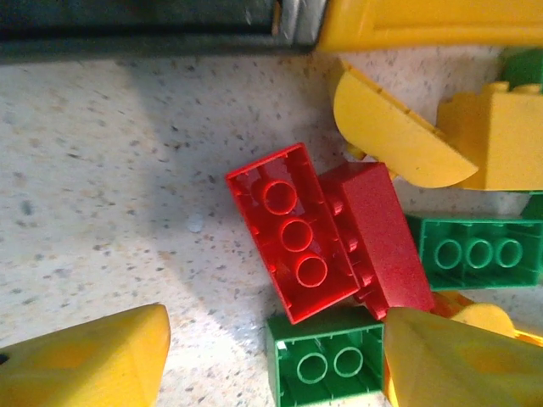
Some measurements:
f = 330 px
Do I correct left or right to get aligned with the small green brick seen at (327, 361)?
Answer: Right, judging by the image.
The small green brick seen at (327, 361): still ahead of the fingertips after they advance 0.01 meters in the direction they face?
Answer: yes
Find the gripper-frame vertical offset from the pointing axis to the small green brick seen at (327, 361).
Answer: Move the gripper 0.051 meters down.
